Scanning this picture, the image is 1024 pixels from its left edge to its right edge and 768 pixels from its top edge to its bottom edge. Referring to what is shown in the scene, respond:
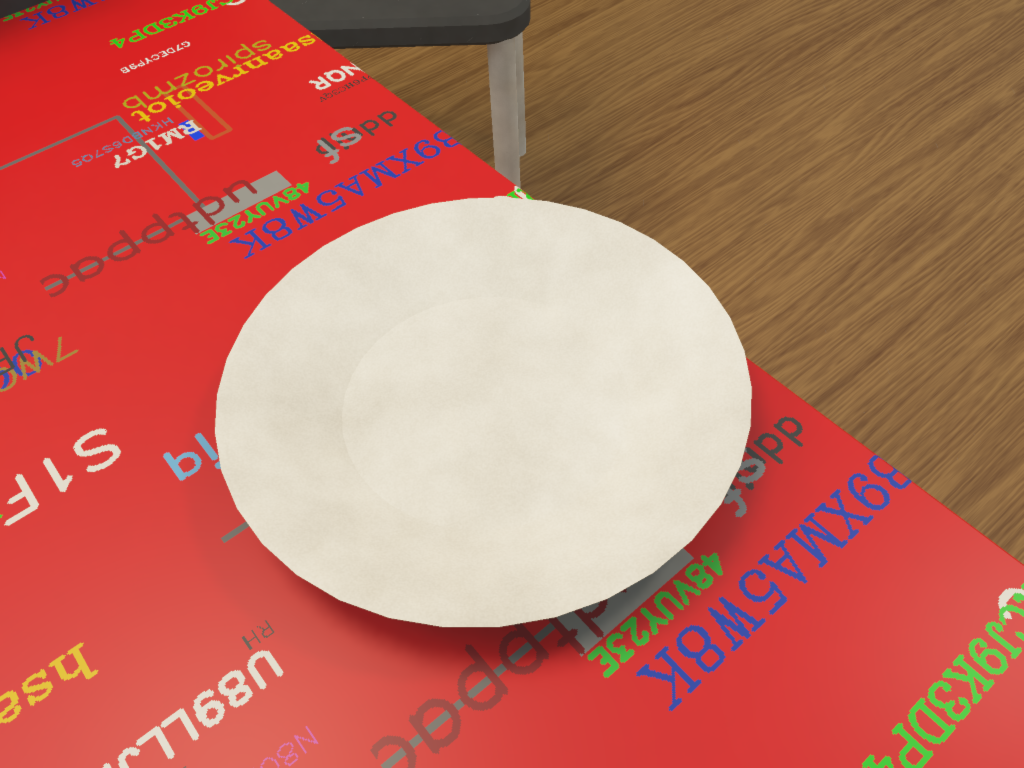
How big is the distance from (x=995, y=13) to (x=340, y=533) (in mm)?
1819

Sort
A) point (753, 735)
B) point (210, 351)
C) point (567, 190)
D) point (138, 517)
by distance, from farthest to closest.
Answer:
1. point (567, 190)
2. point (210, 351)
3. point (138, 517)
4. point (753, 735)

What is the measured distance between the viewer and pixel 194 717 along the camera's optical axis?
0.247 m

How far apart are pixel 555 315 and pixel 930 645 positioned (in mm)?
166

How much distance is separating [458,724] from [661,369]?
137mm

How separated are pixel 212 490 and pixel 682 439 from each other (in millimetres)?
159

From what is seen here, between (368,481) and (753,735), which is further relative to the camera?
(368,481)

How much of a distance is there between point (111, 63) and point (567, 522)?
0.362m

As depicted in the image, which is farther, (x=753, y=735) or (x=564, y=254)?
(x=564, y=254)

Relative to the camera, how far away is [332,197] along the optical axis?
383 millimetres

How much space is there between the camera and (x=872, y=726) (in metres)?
0.239

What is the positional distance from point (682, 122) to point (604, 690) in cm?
134.5

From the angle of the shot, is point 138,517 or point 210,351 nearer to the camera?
point 138,517

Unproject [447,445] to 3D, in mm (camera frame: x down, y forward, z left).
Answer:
(21, 296, 22)

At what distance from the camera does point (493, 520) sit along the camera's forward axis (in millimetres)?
278

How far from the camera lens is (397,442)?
0.976ft

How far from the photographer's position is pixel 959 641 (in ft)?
0.828

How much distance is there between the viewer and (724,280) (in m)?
1.231

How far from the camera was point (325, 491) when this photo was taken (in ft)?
0.918

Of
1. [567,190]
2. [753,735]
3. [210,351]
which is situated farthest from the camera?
[567,190]

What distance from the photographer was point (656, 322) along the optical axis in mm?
315

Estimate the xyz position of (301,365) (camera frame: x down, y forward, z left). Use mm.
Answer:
(-7, 310, 76)

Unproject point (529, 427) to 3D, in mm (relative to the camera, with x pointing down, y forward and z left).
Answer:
(15, 299, -6)
